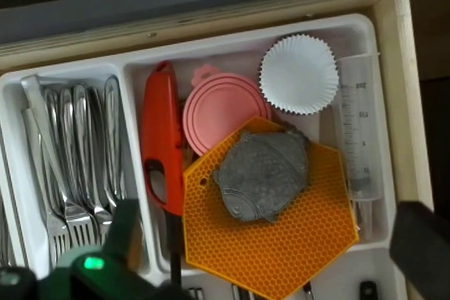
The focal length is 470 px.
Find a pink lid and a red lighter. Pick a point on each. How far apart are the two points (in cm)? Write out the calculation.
Pink lid: at (221, 108), depth ≈ 47.6 cm
Red lighter: at (161, 131), depth ≈ 46.2 cm
Offset in the image plane ≈ 6.6 cm
Depth offset = 47.6 − 46.2 = 1.4 cm
Distance = √(offset in the image plane² + depth offset²) = √(6.6² + 1.4²) = 6.7 cm
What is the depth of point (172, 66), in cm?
47.7
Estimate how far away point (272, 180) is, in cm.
47.2
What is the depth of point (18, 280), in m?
0.11
